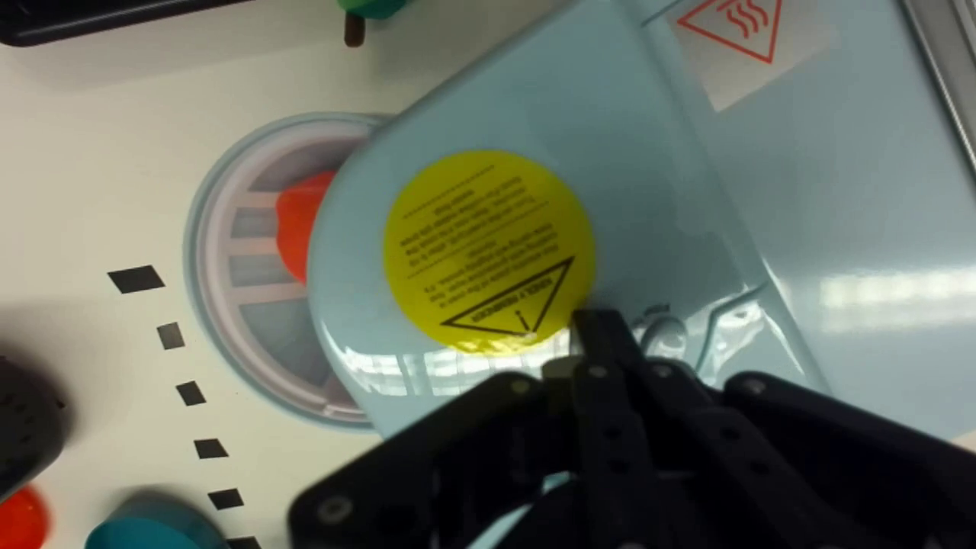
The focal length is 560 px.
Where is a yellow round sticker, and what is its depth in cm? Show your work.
Pixel: (489, 264)
Edge pixels: (383, 252), (594, 252)
Apparent size = 594 - 383 = 211 px
Real size ≈ 6.4 cm
Depth = focal length · real size / apparent size = 560 · 6.4 / 211 = 17.0 cm
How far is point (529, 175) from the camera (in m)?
0.160
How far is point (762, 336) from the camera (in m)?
0.169
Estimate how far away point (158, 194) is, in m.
0.393
